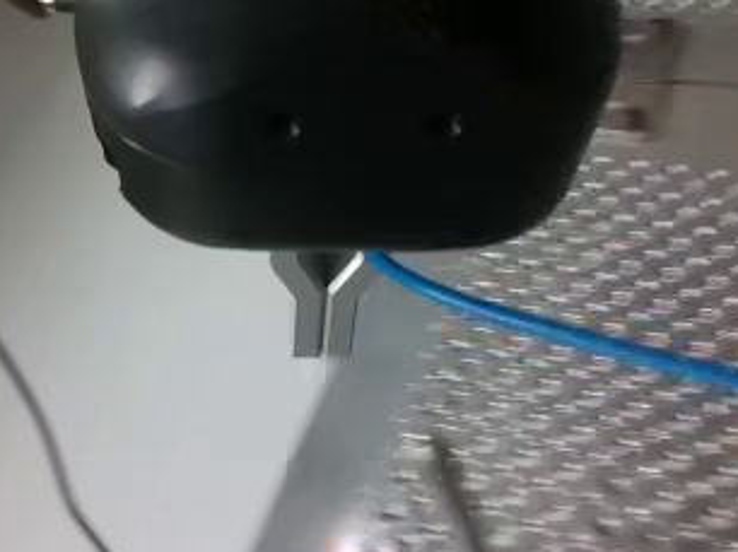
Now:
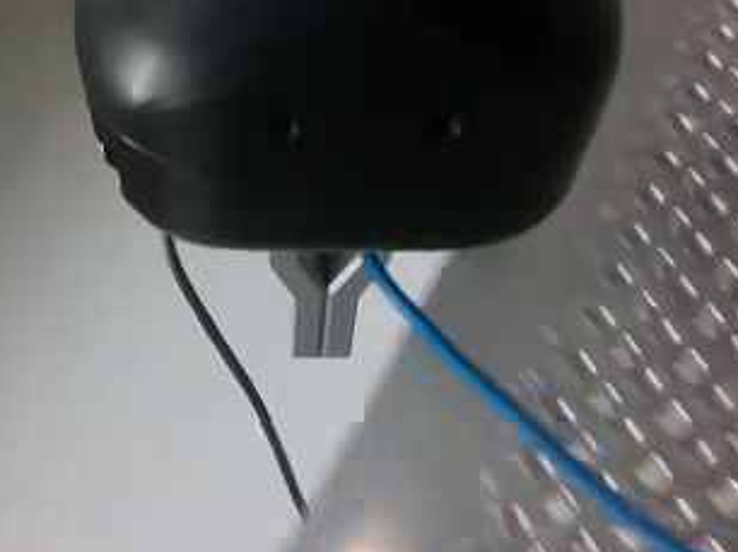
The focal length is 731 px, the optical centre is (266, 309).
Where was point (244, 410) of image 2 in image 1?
out of view
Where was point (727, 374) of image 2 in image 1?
out of view
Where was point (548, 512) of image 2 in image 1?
out of view
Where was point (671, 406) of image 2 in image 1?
out of view
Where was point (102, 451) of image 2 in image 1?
out of view
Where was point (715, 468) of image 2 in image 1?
out of view
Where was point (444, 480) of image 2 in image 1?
out of view
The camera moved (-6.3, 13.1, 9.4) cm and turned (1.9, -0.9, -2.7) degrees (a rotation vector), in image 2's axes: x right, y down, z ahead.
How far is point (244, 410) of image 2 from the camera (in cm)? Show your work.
Match in image 1: out of view, so can't triangulate
Estimated depth ≈ 27.9 cm
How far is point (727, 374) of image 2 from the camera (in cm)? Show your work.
Match in image 1: out of view, so can't triangulate
Estimated depth ≈ 22.8 cm
